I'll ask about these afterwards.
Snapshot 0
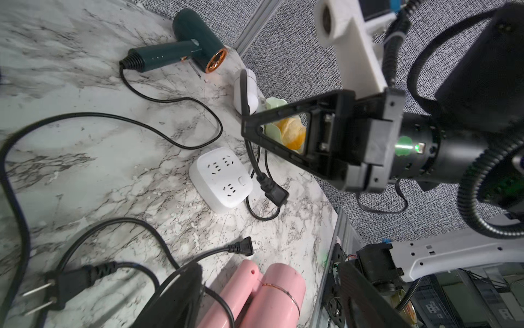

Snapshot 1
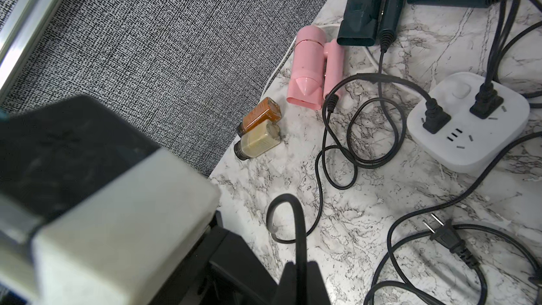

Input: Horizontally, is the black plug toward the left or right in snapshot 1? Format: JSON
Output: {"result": "right"}
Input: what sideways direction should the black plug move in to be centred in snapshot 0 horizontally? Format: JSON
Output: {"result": "right"}
